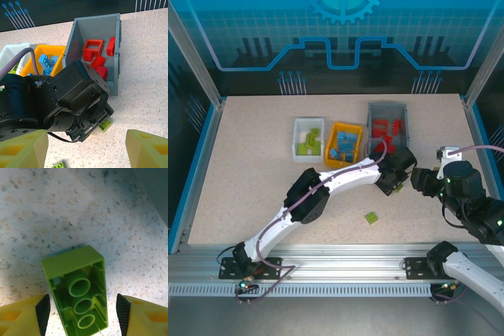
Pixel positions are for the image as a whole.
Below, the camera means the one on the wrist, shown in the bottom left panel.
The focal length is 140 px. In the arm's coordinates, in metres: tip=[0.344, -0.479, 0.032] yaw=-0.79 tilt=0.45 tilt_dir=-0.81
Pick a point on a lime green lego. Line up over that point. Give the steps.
Lime green lego: at (76, 290)
Where the gripper would land: (83, 301)
Offset right in the image ≈ -0.006 m
Offset up in the image ≈ 0.016 m
Image right, in the arm's axes = (cos(yaw), sin(yaw)) = (cos(-0.79), sin(-0.79)) = (0.704, -0.710)
Image up, in the arm's axes = (-sin(yaw), cos(yaw)) = (0.710, 0.704)
Move = offset right × image right + offset up × image up = -0.006 × (0.704, -0.710) + 0.016 × (0.710, 0.704) = (0.007, 0.016) m
Goal = tip + move = (0.344, -0.479) + (0.007, 0.016) = (0.351, -0.463) m
Length of the move = √(0.007² + 0.016²) = 0.017 m
Lined up before the move (within 0.02 m)? 0.017 < 0.02, so yes
